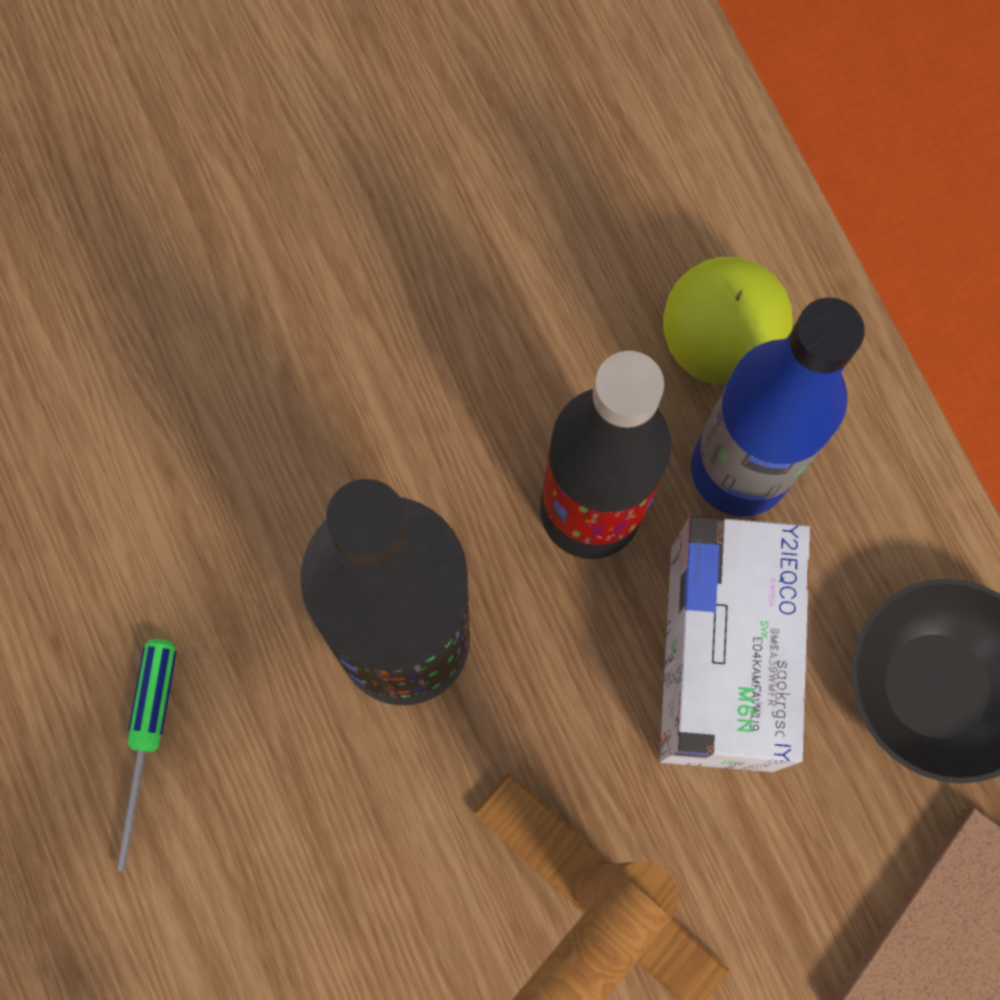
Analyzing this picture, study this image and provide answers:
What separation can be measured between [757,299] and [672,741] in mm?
252

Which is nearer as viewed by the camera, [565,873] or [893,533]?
[565,873]

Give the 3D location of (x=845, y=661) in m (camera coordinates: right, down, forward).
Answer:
(0.199, 0.093, 0.852)

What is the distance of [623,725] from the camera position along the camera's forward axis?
33.12 inches

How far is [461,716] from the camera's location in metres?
0.841

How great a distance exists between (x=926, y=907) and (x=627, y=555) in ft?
0.829

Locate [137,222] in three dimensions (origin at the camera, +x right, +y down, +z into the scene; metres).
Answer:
(-0.224, -0.171, 0.913)

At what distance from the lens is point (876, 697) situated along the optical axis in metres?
0.838

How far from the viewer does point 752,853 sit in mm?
825

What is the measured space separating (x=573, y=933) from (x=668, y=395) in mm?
392

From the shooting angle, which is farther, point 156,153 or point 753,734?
point 156,153

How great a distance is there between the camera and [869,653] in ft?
2.746

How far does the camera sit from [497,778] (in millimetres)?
833

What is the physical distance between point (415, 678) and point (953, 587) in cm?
31.4

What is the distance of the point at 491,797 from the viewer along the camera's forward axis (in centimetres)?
81.8

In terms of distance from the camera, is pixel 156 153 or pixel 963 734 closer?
pixel 963 734

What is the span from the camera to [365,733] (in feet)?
2.749
